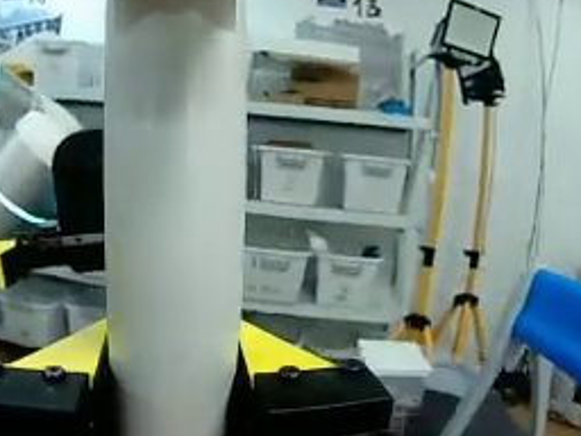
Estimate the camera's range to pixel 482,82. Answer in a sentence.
Measured from the camera, pixel 482,82 is 80.8 in away.
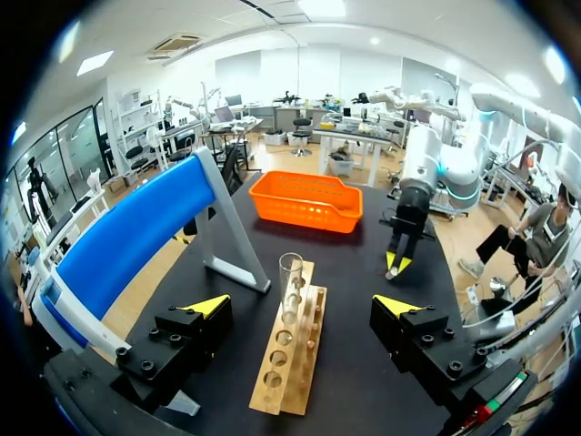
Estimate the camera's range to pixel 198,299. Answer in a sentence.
Measured from the camera, pixel 198,299 is 13.3 in away.
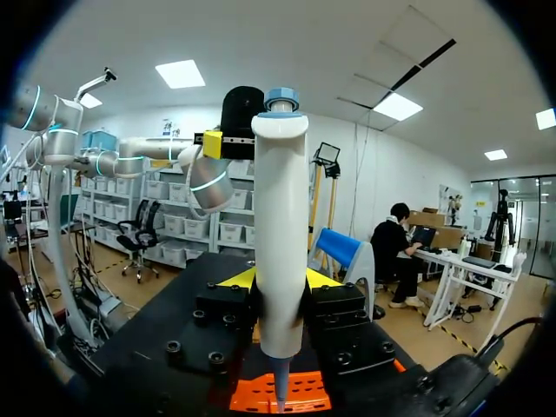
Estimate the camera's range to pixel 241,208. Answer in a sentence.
Measured from the camera, pixel 241,208 is 86.4 in away.
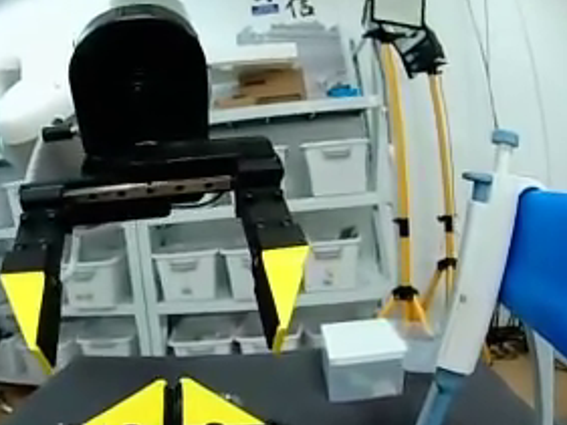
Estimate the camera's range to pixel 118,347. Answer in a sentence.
Measured from the camera, pixel 118,347 is 74.5 in away.
